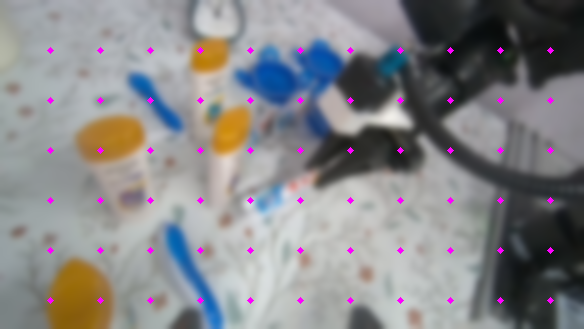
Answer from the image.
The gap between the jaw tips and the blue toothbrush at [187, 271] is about 17.6 centimetres.
